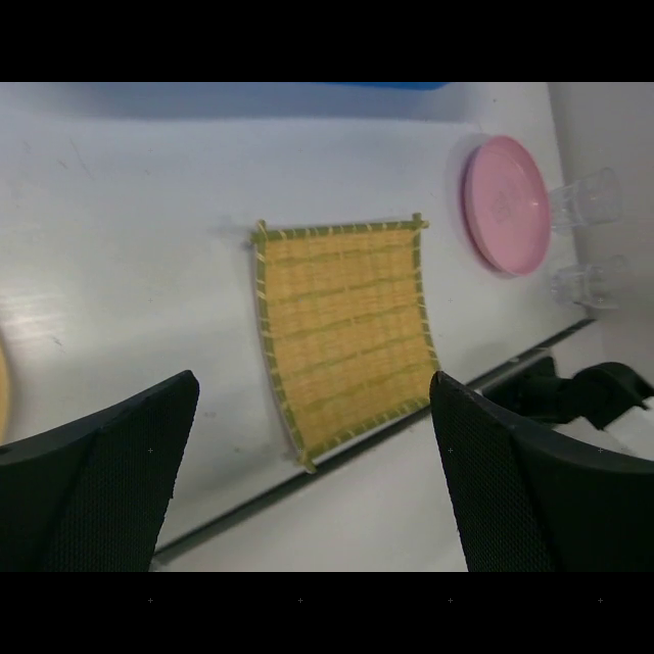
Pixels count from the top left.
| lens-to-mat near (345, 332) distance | 406 mm |
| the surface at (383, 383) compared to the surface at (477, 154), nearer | The surface at (383, 383) |
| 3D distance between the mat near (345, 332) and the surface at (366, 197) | 150 mm |
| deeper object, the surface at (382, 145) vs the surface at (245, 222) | The surface at (382, 145) |
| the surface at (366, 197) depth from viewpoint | 434 mm |
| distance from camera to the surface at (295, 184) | 382 mm |
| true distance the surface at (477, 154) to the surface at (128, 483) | 576 mm |
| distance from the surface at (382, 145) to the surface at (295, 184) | 135 mm |
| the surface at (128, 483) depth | 97 mm |
